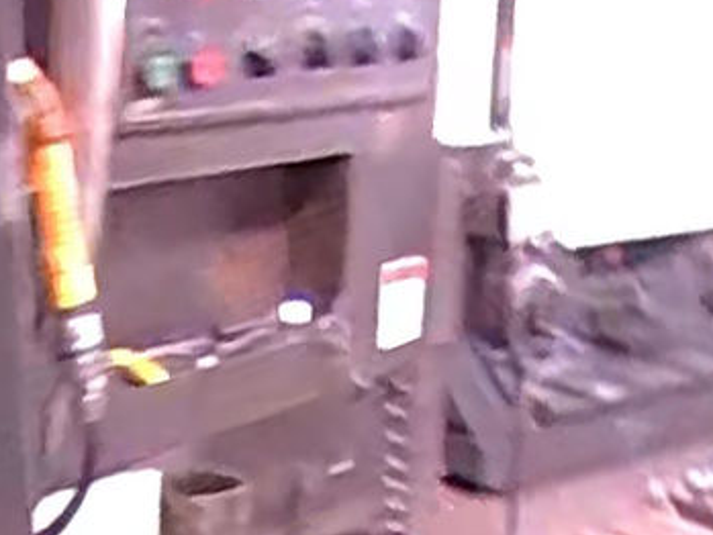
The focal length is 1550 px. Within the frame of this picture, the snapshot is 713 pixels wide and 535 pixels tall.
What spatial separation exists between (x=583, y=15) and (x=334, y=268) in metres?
0.416

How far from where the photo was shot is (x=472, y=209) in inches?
55.34

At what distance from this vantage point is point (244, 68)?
114.7 cm

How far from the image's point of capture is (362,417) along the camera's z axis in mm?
1538

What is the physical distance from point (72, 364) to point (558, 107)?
674 millimetres

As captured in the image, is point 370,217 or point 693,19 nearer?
point 370,217

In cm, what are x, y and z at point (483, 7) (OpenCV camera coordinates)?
(11.1, -22.8, 135.4)

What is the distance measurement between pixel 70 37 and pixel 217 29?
141mm

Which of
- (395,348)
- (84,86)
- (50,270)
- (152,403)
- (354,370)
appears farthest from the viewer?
(395,348)

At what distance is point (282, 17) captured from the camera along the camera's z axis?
1.158 meters

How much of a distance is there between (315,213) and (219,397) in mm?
174

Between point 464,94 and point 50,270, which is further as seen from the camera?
point 464,94

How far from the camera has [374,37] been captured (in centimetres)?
124.6

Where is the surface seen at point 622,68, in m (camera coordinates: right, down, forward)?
(0.277, -0.208, 1.628)

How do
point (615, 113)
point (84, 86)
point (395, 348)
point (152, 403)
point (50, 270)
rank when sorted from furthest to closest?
point (615, 113) → point (395, 348) → point (152, 403) → point (84, 86) → point (50, 270)

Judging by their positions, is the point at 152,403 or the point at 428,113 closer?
the point at 152,403

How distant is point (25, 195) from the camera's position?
836 millimetres

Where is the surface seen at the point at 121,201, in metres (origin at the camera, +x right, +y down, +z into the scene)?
(-0.169, -0.048, 1.109)

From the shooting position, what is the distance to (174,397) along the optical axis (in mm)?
1175

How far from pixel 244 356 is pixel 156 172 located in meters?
0.189

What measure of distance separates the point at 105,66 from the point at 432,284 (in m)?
0.471

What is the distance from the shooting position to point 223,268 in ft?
4.069

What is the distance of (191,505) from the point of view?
1802mm
